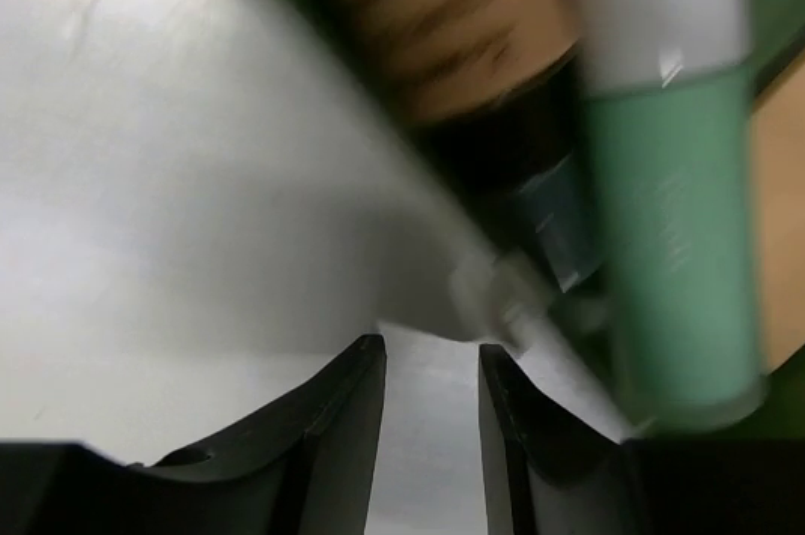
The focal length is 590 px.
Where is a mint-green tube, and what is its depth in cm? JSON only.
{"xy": [670, 149], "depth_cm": 10.6}
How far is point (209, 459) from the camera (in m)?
0.073
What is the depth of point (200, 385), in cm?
14.6
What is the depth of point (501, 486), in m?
0.086
